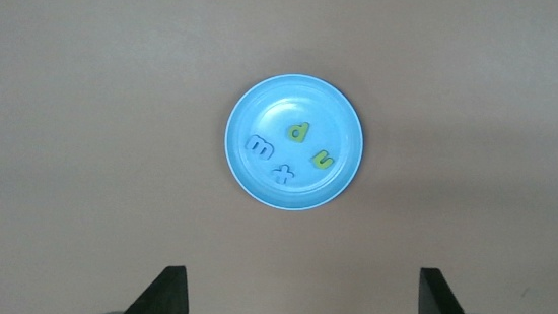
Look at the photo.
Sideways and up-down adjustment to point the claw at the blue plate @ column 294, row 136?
Left: 4.0 cm and up: 3.2 cm
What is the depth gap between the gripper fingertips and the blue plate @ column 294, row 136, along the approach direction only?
About 43.0 cm
